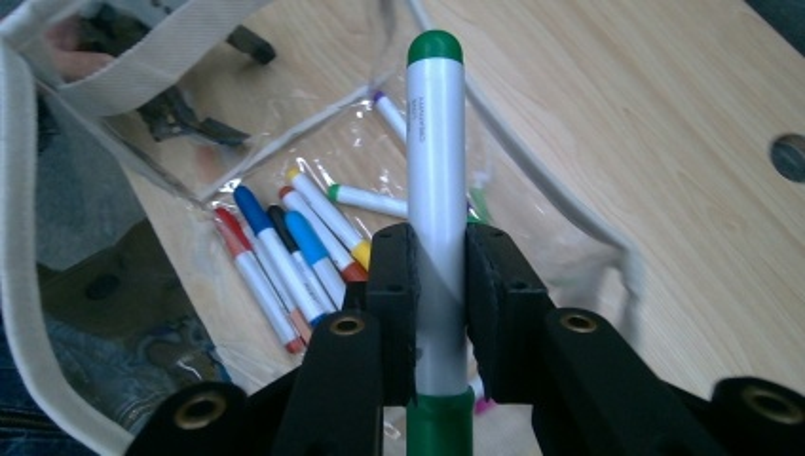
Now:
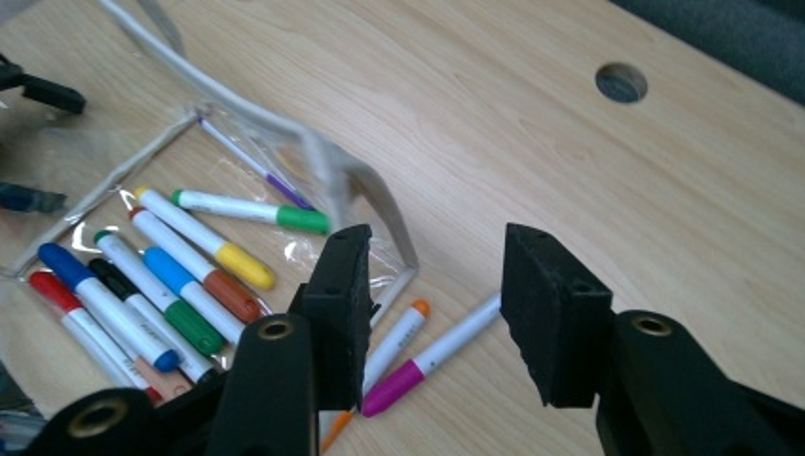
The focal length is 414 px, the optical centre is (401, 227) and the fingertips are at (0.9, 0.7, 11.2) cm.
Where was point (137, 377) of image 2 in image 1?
[289, 325]
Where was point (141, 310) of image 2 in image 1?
[303, 267]
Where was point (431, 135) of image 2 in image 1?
[588, 167]
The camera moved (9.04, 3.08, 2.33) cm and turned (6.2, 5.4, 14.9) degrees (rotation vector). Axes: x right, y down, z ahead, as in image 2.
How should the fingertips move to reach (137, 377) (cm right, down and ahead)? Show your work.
In image 1: (289, 325)
Lens distortion: small
With the camera's turn undone = (289, 325) rotated by (-6.2, -5.4, -14.9) degrees = (279, 410)
Shift in x = 279 − 137 = 142 px
Pixels from centre = 279 − 401 = -122 px
Depth = (focal length × move right − pixels from centre × move ahead) ÷ shift = (414 × 9.04 − (-122) × 2.33) ÷ 142 = (3742.56 − (-284.26)) ÷ 142 = 4026.82 ÷ 142 = 28.4 cm
Right of the camera ≈ -18.4 cm
Down from the camera ≈ 10.3 cm
Offset = (right, down, depth) − fingertips = (-18.4, 10.3, 28.4) − (0.9, 0.7, 11.2) = (-19.3, 9.6, 17.2) cm
If I closed now, would that point be between the fingertips? no
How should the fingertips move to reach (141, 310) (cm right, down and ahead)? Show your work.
In image 1: (303, 267)
Lens distortion: small
With the camera's turn undone = (303, 267) rotated by (-6.2, -5.4, -14.9) degrees = (279, 344)
Shift in x = 279 − 141 = 138 px
Pixels from centre = 279 − 401 = -122 px
Depth = (focal length × move right − pixels from centre × move ahead) ÷ shift = (414 × 9.04 − (-122) × 2.33) ÷ 138 = (3742.56 − (-284.26)) ÷ 138 = 4026.82 ÷ 138 = 29.2 cm
Right of the camera ≈ -18.6 cm
Down from the camera ≈ 5.9 cm
Offset = (right, down, depth) − fingertips = (-18.6, 5.9, 29.2) − (0.9, 0.7, 11.2) = (-19.5, 5.2, 18.0) cm
If I closed now, would that point be between the fingertips? no
